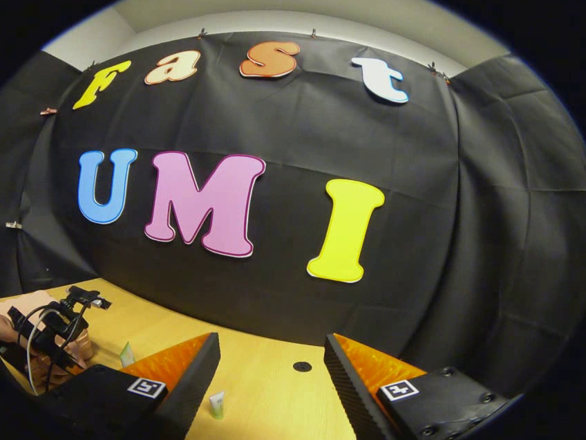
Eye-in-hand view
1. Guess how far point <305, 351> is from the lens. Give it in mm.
587 mm.
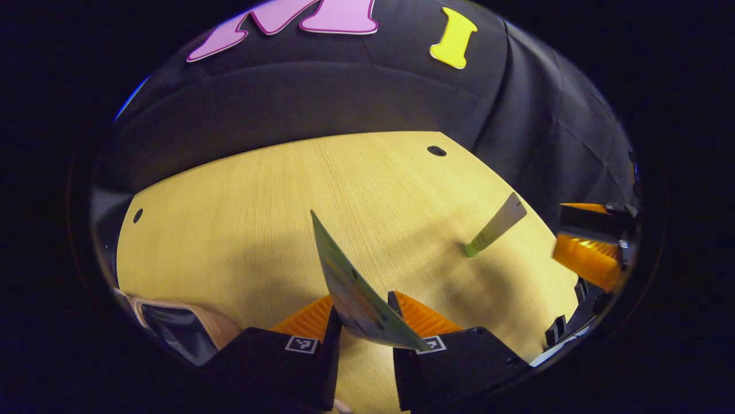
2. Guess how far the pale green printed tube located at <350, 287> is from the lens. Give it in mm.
76 mm.
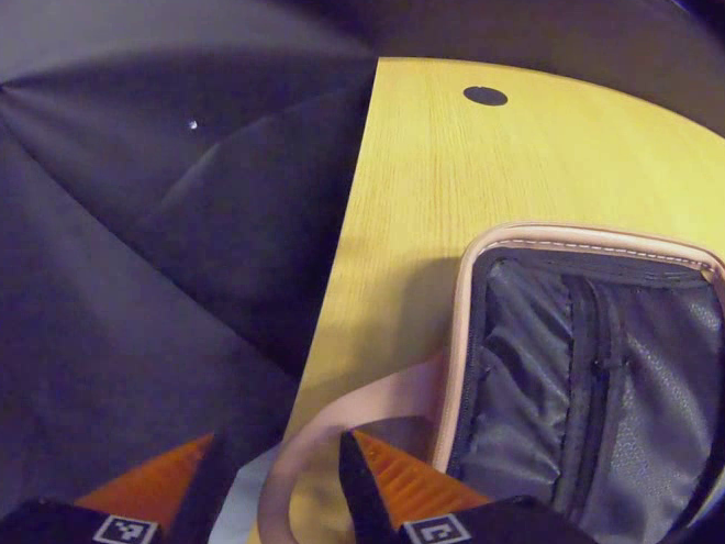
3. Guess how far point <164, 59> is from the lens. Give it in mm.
291 mm.
